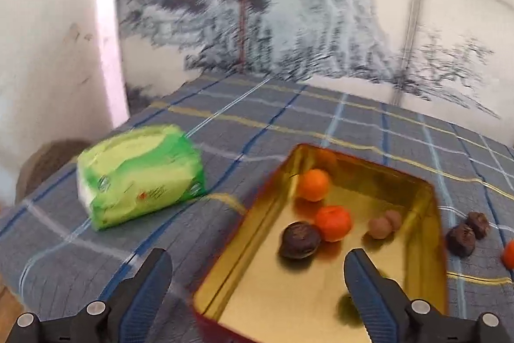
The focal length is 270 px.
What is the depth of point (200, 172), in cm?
28.8
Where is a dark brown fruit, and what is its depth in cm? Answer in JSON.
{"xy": [299, 237], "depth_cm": 23.7}
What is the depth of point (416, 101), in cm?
71.6
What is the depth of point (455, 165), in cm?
41.2
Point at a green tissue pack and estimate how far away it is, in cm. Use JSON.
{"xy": [138, 172], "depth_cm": 25.4}
